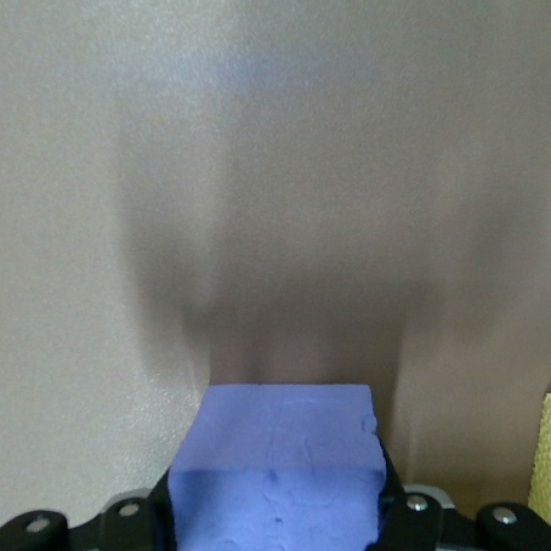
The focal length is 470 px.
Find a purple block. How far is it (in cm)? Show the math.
Location: (277, 481)
Opposite edges: (169, 480), (384, 480)
Size in pixels = 384 - 169 = 215 px
Physical size ≈ 5.3 cm
Depth = focal length · physical size / size in pixels = 470 · 5.3 / 215 = 11.6 cm
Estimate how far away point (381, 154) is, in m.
0.16
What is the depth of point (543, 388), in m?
0.19
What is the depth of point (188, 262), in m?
0.16
